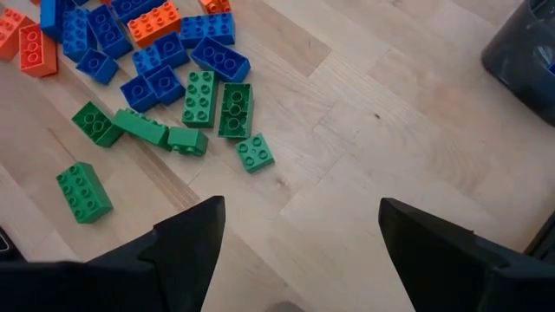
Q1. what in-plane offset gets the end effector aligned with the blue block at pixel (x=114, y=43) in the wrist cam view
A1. 215 mm to the left, 68 mm up

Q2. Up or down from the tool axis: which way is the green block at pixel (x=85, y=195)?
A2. down

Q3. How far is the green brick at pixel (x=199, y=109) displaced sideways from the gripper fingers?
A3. 101 mm to the left

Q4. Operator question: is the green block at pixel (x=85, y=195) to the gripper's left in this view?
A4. yes

